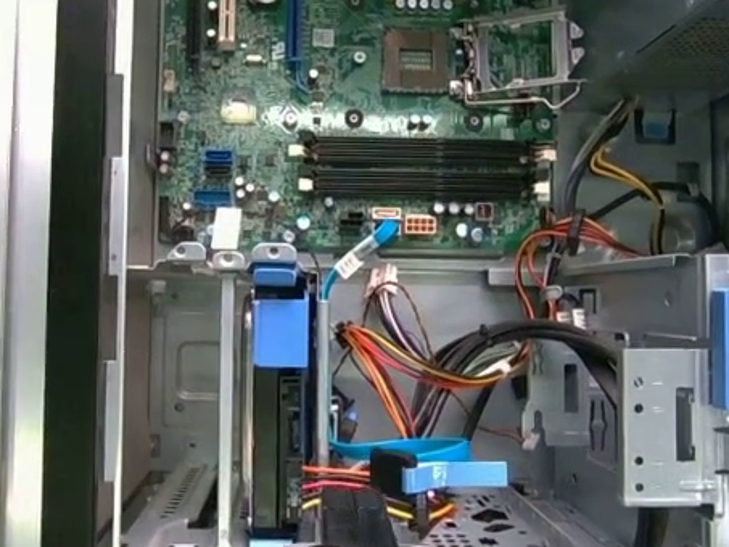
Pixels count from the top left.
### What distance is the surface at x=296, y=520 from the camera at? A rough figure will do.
9 in

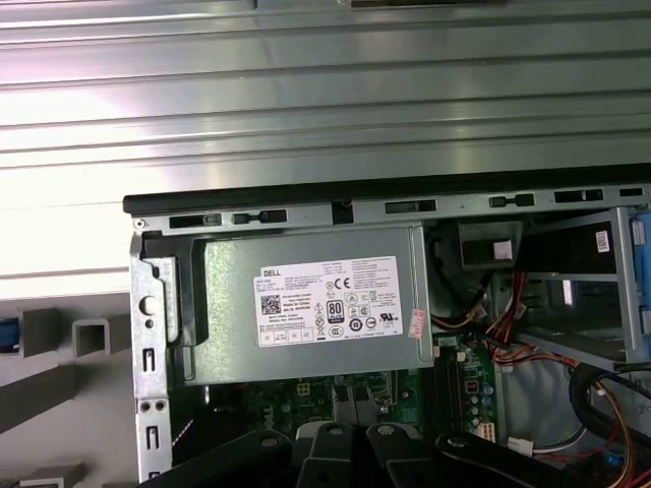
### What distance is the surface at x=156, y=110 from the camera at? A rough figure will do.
15 in

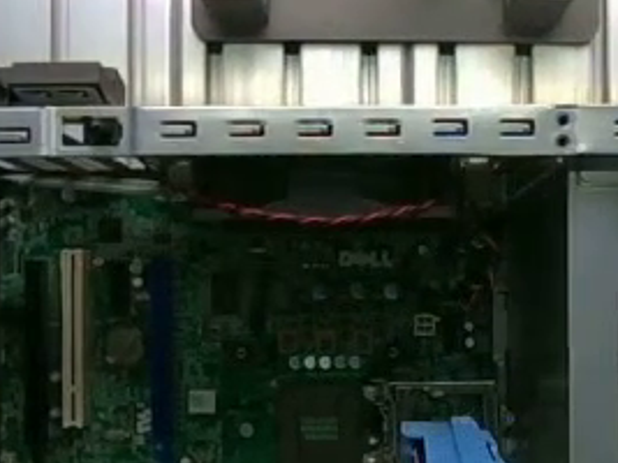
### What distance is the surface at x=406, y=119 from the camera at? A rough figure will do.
12 in

